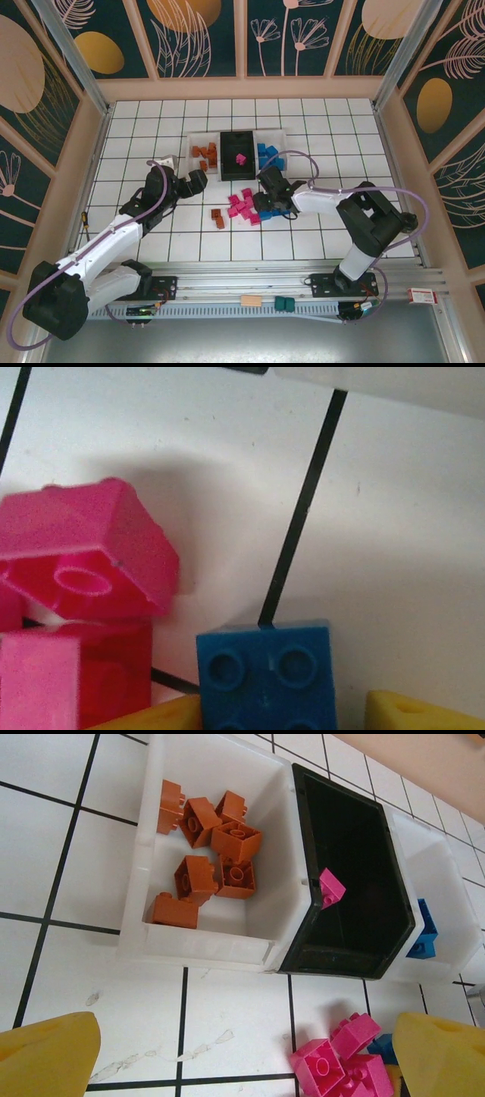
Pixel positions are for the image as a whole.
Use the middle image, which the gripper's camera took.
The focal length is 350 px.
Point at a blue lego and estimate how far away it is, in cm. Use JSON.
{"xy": [269, 707], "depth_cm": 8.1}
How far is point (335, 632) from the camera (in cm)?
9.7
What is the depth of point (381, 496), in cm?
9.6
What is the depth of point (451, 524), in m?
0.09
